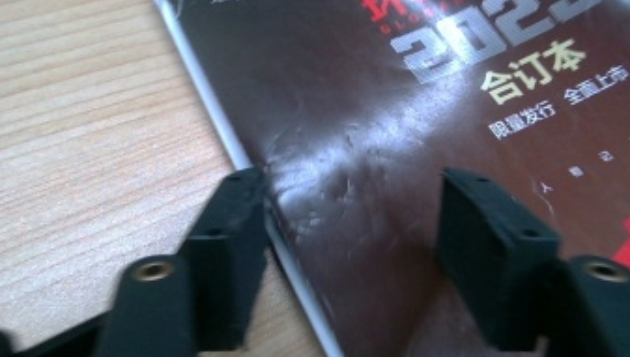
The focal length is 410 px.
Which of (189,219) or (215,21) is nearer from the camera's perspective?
(189,219)

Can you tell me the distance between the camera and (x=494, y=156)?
0.381ft

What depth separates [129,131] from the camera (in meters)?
0.123

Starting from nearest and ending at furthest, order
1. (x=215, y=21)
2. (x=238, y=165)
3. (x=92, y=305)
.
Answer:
(x=92, y=305), (x=238, y=165), (x=215, y=21)

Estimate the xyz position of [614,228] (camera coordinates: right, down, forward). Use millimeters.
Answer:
(78, 13, 106)

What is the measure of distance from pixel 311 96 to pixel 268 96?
0.013 meters

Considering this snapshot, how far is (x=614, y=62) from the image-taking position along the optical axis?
0.482ft

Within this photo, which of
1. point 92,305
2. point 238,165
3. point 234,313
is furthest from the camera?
point 238,165

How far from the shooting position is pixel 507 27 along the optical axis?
15.6 centimetres

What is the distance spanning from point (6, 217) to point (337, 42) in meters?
0.112

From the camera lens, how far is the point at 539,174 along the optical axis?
0.372 feet

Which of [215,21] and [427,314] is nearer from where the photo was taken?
[427,314]

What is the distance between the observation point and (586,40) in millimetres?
151

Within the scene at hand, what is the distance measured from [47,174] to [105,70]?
0.041 m

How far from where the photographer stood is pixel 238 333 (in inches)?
2.88

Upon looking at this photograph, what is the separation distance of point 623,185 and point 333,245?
0.328 ft

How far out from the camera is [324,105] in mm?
121

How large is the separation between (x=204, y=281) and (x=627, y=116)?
148 mm

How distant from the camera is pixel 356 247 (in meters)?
0.095

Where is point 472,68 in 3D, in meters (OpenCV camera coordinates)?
(0.057, -0.040, 0.146)

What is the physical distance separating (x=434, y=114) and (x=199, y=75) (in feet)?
0.254

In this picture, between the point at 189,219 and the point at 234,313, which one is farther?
the point at 189,219

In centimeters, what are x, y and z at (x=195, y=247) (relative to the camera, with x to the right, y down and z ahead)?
(-2.0, 1.2, 6.8)
